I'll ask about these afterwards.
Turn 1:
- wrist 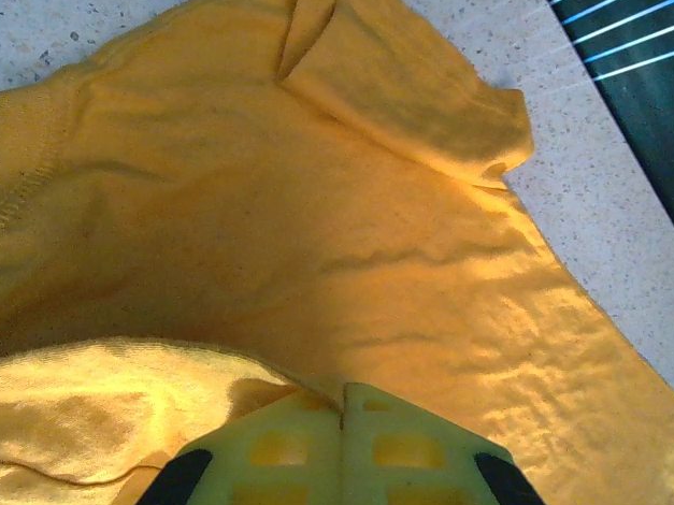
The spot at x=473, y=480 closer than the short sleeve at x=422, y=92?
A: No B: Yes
B
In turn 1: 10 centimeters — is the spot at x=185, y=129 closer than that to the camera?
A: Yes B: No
B
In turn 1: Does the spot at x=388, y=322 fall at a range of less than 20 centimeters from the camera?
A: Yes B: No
B
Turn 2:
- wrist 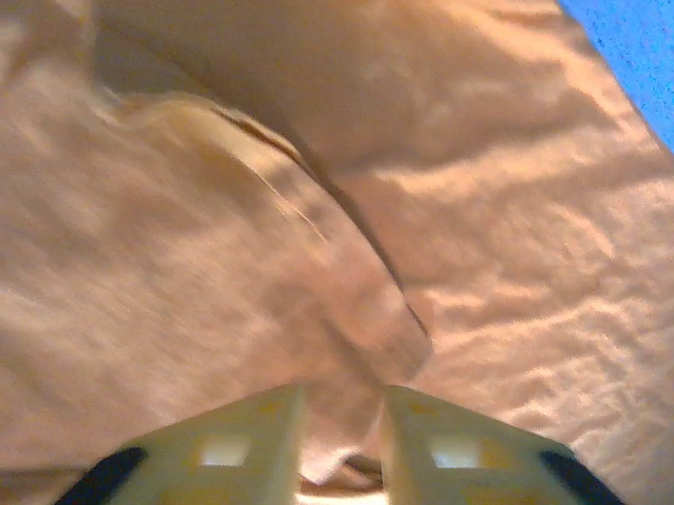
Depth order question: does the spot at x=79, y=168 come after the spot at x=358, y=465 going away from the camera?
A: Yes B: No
B
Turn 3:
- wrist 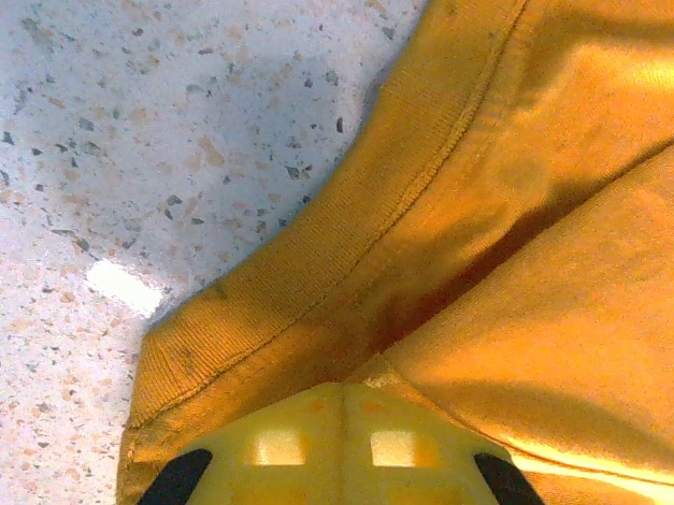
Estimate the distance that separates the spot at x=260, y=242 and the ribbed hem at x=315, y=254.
1.4 centimeters.
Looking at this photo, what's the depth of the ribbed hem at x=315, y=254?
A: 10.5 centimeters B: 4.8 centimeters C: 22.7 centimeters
A
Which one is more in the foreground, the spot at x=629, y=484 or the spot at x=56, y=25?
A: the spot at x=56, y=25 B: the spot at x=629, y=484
A
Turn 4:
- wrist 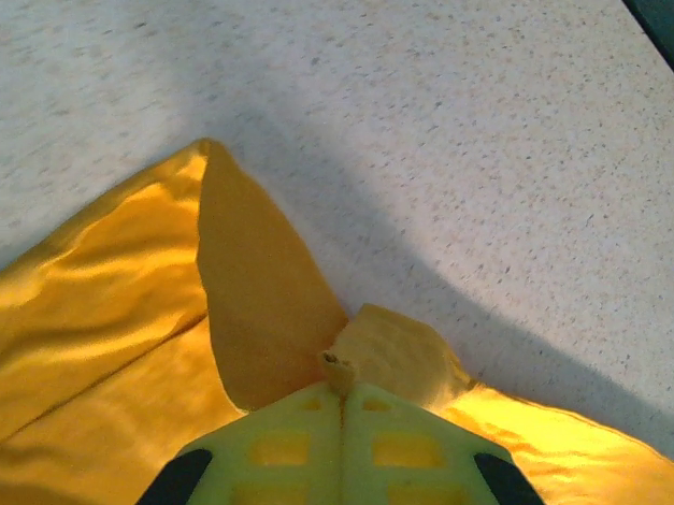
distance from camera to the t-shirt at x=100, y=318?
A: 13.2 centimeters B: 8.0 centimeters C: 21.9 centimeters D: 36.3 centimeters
C
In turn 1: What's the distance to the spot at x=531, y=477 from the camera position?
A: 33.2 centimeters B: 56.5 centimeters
A
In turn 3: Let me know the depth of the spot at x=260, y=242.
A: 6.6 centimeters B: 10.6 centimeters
B
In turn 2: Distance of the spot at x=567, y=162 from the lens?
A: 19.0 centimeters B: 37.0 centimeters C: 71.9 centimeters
A
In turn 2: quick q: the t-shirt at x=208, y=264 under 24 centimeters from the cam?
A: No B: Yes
B
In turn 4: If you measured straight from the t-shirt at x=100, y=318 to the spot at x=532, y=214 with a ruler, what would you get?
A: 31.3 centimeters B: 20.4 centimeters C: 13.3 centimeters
A
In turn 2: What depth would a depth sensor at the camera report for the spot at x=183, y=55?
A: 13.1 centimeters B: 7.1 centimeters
A
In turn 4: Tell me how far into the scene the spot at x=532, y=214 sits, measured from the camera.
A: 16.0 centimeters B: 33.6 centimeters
B
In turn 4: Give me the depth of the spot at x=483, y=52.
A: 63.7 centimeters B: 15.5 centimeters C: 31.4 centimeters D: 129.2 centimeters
C
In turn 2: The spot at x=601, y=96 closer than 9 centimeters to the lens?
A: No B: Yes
A
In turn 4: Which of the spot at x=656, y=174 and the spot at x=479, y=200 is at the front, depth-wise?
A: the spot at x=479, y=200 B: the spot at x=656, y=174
A
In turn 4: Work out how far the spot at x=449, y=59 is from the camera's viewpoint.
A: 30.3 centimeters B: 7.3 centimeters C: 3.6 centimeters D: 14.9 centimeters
A
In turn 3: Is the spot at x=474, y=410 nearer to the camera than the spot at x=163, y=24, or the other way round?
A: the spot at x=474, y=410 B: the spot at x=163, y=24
B
